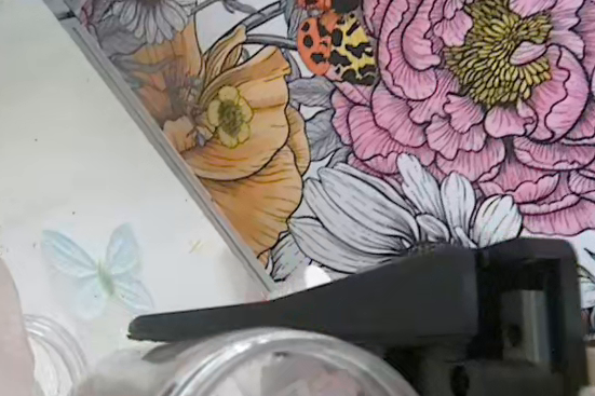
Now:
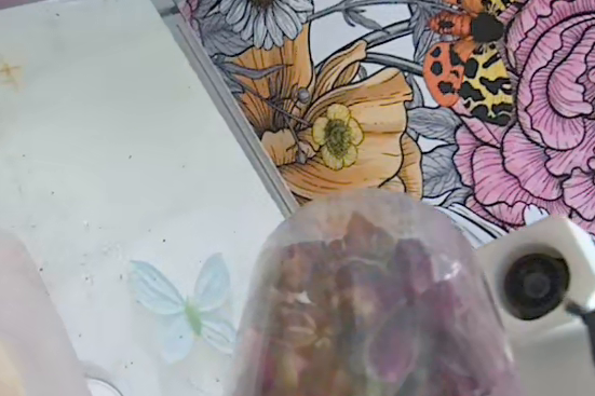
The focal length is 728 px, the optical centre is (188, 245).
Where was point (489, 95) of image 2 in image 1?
[355, 59]
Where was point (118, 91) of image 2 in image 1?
[19, 84]
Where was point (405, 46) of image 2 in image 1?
[279, 25]
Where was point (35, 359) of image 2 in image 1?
out of view
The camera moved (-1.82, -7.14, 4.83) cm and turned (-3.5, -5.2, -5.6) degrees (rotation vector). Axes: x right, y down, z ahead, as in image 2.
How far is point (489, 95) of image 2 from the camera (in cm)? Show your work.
Same point in image 1: (355, 59)
Lens distortion: small, but non-square pixels can throw off triangulation
Estimated depth ≈ 65.0 cm
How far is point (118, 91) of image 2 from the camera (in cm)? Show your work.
Same point in image 1: (19, 84)
Lens distortion: small, but non-square pixels can throw off triangulation
Estimated depth ≈ 66.2 cm
